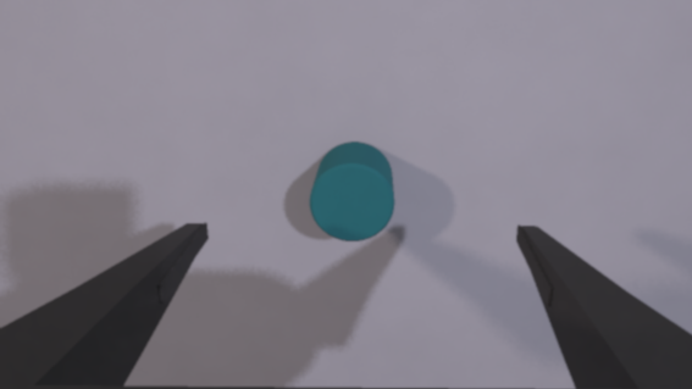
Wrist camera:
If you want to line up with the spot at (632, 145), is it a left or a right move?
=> right
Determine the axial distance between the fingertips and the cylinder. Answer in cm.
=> ~3.9 centimeters
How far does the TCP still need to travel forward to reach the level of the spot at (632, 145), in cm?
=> ~7.1 centimeters
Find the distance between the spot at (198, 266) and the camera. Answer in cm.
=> ~23.7 centimeters
